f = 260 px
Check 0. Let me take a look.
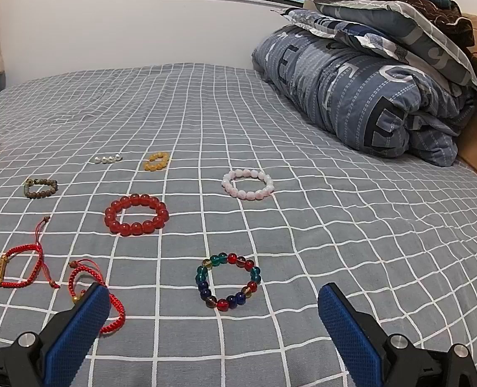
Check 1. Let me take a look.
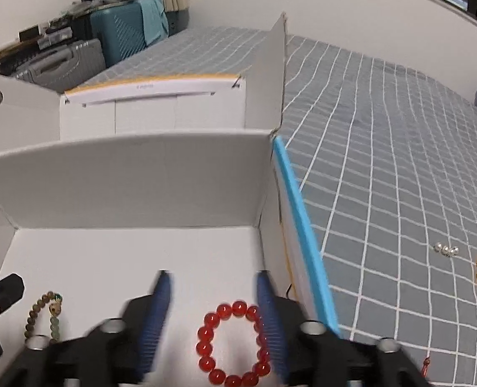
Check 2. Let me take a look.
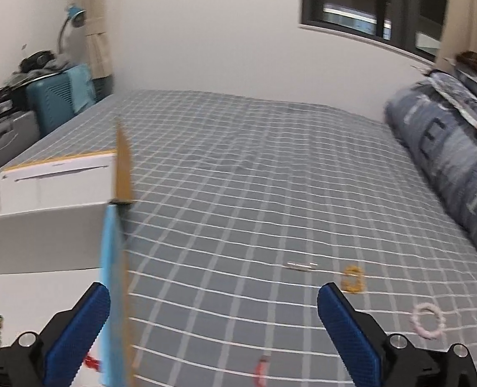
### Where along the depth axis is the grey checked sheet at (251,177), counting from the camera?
0.650 meters.

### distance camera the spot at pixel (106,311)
0.093 meters.

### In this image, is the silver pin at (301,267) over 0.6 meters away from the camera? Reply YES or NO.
NO.

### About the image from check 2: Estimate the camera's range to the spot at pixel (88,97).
1.094 meters.

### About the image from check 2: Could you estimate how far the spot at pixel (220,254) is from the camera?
0.405 meters.

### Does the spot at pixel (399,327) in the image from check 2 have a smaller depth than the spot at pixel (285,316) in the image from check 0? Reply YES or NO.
NO.

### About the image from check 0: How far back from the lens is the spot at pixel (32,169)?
0.357 meters.

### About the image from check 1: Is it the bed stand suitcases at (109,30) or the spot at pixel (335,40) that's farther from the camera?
The spot at pixel (335,40).

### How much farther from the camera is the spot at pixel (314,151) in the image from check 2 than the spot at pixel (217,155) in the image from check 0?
0.380 meters.

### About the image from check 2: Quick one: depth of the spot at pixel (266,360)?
0.255 meters.

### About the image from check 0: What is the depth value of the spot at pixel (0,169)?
0.346 meters.

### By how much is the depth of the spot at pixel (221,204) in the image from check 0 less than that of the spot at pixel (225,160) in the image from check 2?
0.393 meters.

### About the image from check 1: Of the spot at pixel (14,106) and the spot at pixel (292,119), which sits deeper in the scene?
The spot at pixel (292,119).

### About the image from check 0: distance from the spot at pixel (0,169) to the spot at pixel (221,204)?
0.450 meters.

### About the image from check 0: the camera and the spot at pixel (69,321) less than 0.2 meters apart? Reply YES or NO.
YES.

